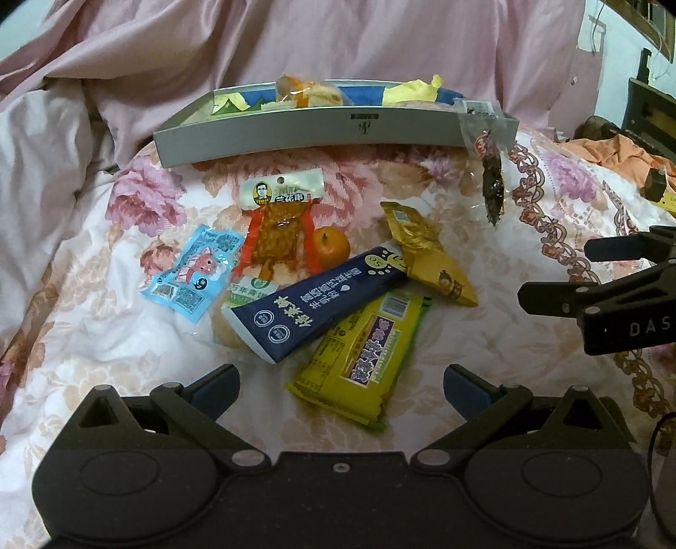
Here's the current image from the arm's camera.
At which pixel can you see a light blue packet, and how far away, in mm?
[194, 272], 229 mm
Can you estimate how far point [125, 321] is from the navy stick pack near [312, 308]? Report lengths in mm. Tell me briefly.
152 mm or so.
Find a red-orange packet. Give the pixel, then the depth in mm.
[278, 219], 262 mm
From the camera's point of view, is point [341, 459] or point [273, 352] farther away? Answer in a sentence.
Point [273, 352] is the farther one.
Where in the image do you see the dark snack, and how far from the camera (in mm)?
[490, 169], 249 mm
